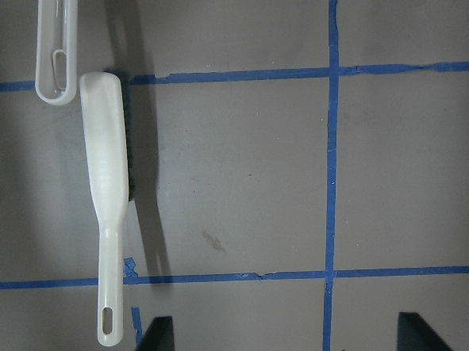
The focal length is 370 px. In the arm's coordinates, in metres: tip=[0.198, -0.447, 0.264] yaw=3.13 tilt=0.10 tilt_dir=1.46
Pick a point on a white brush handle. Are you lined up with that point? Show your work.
White brush handle: at (101, 89)
Spot straight below the gripper: (268, 191)
Gap right in the picture: about -0.156 m
Gap up in the picture: about 0.115 m
Picture right, in the arm's axes = (cos(yaw), sin(yaw)) = (cos(3.13), sin(3.13)) = (-1.000, 0.012)
Picture up, in the arm's axes = (-sin(yaw), cos(yaw)) = (-0.012, -1.000)
Move = gap right * picture right + gap up * picture up = -0.156 * (-1.000, 0.012) + 0.115 * (-0.012, -1.000) = (0.155, -0.117) m
Target = tip + move = (0.198, -0.447) + (0.155, -0.117) = (0.353, -0.564) m
Length of the move = sqrt(0.155^2 + (-0.117)^2) = 0.194 m
Lined up (within 0.02 m)? 0.194 >= 0.02, so no
